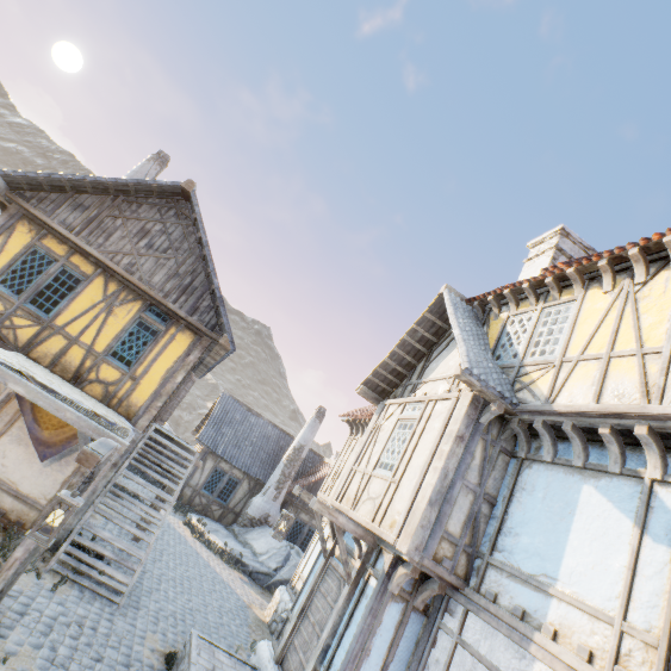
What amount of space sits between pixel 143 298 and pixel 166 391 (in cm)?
255

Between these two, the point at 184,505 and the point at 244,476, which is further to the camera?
the point at 244,476

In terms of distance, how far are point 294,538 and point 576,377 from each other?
61.4 feet

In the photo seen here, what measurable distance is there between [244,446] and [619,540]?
62.2ft

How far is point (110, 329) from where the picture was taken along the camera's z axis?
9.52m

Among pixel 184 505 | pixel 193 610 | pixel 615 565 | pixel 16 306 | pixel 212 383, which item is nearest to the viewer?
pixel 615 565

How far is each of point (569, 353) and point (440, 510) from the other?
346 cm

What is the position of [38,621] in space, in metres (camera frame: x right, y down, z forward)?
(-4.99, 4.79, 6.42)

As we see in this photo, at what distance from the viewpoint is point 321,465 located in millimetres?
23688

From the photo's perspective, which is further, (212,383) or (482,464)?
(212,383)

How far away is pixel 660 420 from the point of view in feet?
16.5

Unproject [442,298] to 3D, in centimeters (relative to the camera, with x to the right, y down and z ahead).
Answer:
(281, -99, 1017)

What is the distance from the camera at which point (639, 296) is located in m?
6.29

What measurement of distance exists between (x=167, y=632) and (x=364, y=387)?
7242mm

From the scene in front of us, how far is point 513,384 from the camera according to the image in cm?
739

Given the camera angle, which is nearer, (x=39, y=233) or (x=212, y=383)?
(x=39, y=233)

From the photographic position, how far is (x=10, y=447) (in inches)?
332

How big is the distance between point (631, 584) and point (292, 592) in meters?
10.7

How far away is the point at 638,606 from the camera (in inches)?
180

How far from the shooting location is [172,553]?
13.0 metres

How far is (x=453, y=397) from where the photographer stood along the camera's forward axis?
7681 millimetres

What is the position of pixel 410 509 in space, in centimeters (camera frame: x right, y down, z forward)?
(128, 299, 679)

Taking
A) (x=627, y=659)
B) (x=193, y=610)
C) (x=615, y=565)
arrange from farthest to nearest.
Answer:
(x=193, y=610), (x=615, y=565), (x=627, y=659)
